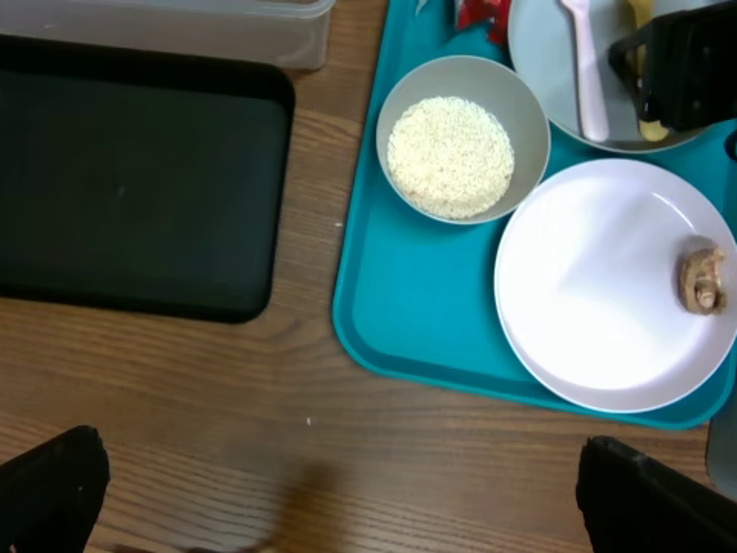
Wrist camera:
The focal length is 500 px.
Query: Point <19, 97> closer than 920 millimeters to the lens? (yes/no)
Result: yes
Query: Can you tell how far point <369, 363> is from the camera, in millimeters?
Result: 364 millimeters
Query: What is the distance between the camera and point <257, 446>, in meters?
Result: 0.373 meters
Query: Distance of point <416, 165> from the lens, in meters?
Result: 0.376 meters
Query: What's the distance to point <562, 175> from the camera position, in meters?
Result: 0.377 meters
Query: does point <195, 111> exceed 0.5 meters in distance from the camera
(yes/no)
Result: no
